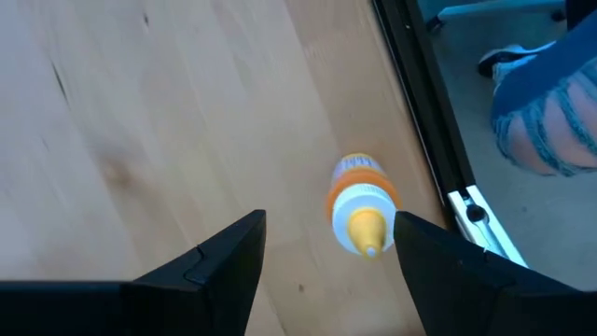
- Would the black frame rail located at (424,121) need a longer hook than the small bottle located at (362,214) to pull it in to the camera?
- yes
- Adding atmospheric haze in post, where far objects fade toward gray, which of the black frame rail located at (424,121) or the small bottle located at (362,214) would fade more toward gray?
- the black frame rail
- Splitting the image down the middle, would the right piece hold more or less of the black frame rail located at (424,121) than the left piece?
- more
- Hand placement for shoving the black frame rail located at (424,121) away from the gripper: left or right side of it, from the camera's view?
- left
